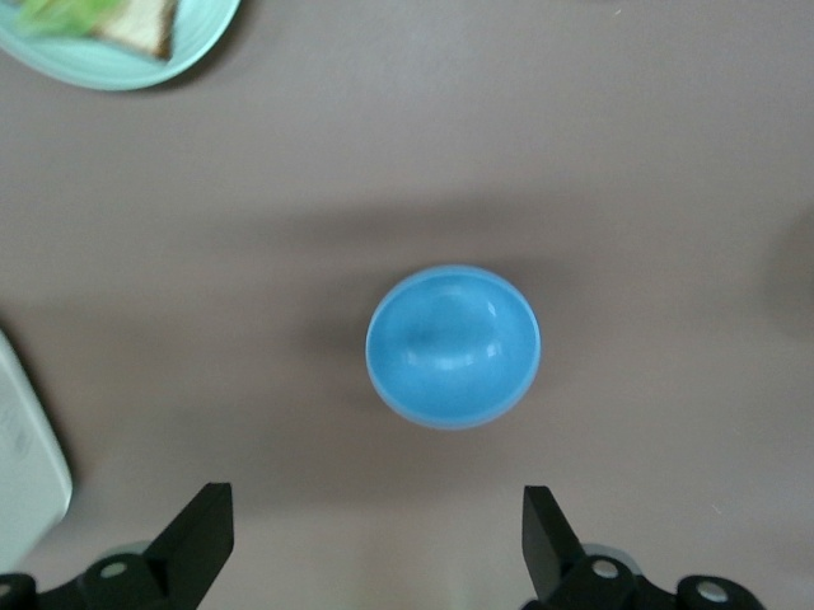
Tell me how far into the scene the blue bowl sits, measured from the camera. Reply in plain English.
The photo places the blue bowl at a depth of 420 millimetres.
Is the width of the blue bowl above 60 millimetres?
yes
